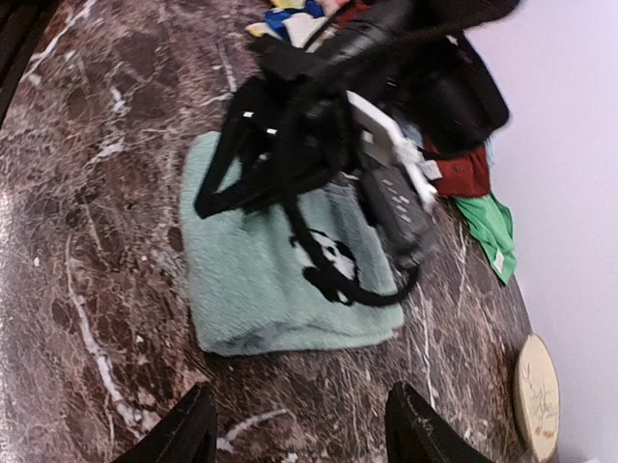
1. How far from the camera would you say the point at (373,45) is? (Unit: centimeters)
17.0 centimeters
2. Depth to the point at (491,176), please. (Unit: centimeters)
59.3 centimeters
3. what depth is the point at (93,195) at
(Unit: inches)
6.8 inches
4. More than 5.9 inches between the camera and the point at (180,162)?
yes
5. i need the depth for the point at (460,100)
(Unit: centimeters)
19.4 centimeters
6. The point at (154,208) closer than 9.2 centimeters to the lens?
no
